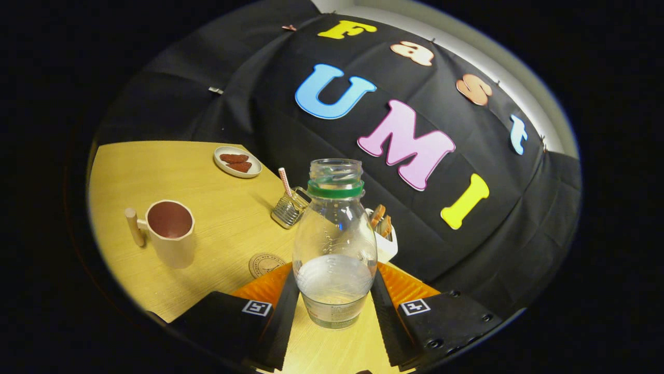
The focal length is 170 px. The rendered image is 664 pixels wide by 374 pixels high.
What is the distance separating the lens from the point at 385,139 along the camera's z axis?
625mm

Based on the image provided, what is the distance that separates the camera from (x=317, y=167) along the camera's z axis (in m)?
0.092

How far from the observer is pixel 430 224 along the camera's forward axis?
0.672 m

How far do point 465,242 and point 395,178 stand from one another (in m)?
0.569

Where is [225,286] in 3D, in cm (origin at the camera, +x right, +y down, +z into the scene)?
(-18.3, 17.5, 19.3)

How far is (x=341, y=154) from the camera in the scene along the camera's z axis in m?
0.668

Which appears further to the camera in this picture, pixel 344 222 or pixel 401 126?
pixel 401 126

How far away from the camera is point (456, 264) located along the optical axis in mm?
703

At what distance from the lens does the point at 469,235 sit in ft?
2.140

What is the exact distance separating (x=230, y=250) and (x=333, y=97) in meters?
0.723

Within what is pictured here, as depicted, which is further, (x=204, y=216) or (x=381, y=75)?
(x=381, y=75)

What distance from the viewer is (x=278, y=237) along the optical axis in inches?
16.18

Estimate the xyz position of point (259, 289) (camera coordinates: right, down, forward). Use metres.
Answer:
(-0.052, 0.074, 0.088)

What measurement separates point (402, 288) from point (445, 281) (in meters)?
0.985

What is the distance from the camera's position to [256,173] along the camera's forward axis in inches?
23.88

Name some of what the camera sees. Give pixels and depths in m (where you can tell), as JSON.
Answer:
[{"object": "ribbed glass holder", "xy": [289, 209]}, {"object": "round brown coaster", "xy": [265, 264], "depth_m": 0.299}, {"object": "small white plate", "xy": [237, 162], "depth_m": 0.580}, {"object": "beige cup", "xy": [170, 231]}, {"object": "wooden table", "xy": [217, 181], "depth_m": 0.456}, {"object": "white container", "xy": [386, 236], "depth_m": 0.415}]

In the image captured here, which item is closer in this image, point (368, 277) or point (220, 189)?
point (368, 277)
